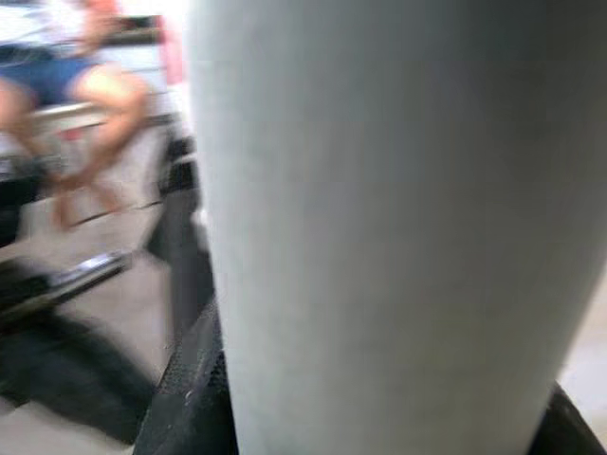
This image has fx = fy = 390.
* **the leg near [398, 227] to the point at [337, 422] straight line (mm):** 33
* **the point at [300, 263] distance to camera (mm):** 50
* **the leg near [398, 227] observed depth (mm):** 46
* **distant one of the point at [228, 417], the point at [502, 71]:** point at [228, 417]
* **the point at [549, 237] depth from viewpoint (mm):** 48
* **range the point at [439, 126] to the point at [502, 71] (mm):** 8
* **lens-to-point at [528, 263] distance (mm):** 48
